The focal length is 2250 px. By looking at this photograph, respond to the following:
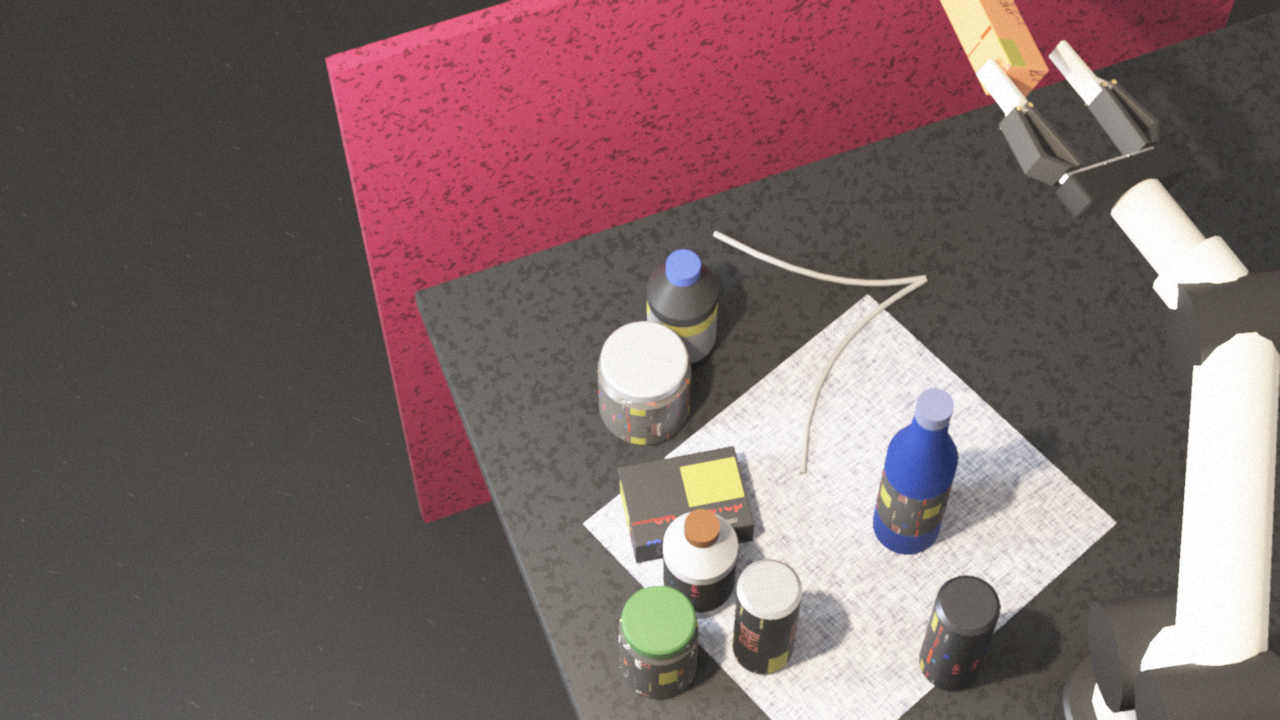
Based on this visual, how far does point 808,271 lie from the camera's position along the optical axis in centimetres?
212.2

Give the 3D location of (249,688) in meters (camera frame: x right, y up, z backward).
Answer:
(-0.498, -0.419, -2.874)

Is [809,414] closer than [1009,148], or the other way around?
[809,414]

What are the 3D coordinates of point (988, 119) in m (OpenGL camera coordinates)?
(0.342, 0.236, -2.213)

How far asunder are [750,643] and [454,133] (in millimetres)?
657

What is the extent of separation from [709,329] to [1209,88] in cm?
59.0

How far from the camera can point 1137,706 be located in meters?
1.699

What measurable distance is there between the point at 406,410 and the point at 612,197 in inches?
16.48

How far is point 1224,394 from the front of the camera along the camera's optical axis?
5.881 feet

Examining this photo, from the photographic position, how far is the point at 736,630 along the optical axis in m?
1.889

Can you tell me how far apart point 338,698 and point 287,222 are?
0.723 metres

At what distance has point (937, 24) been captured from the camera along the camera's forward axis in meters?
2.412

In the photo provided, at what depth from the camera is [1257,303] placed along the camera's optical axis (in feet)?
5.994

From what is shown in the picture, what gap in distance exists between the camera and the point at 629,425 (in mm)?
2008

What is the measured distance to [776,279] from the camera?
2.126m

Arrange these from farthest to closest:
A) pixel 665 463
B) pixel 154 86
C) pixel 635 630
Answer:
pixel 154 86, pixel 665 463, pixel 635 630

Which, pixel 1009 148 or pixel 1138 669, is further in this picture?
pixel 1009 148
